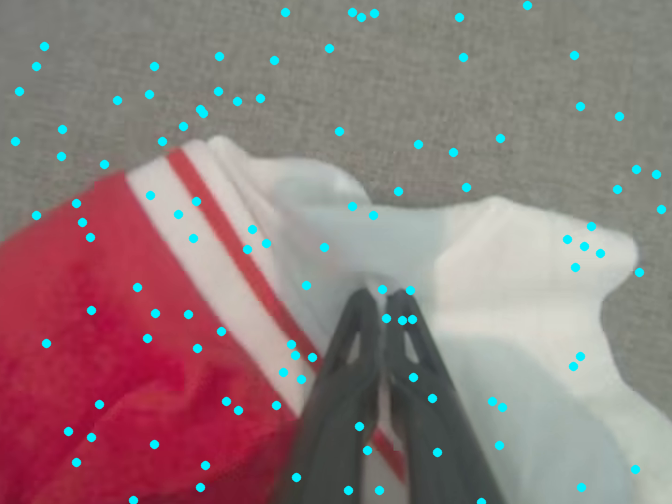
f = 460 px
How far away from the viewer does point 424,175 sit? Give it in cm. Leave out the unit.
12.9
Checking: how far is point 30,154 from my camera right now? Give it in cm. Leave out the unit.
13.8
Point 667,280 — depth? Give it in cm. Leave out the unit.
12.3
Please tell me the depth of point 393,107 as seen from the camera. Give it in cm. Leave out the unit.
13.2
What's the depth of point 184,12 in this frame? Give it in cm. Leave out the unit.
13.9
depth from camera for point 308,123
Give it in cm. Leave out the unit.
13.2
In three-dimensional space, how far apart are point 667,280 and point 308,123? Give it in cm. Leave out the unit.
11.3
